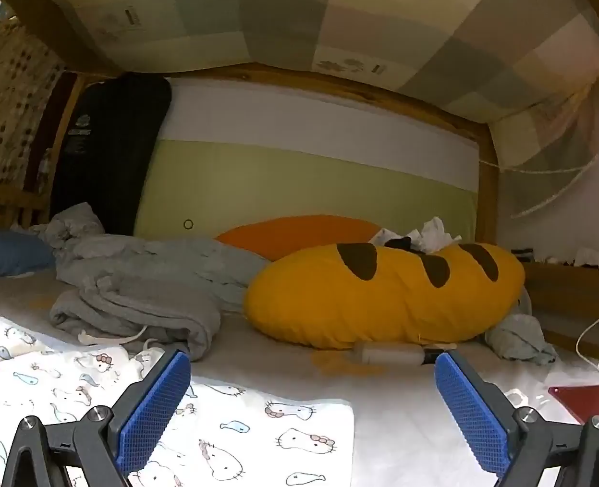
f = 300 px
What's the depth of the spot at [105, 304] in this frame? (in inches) About 15.0 in.
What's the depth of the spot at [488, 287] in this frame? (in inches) About 22.9 in.
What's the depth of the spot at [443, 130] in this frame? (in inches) About 47.1 in.
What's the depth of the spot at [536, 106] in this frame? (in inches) About 29.9 in.
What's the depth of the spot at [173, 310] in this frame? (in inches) About 15.9 in.
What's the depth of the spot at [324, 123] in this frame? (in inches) About 44.8 in.
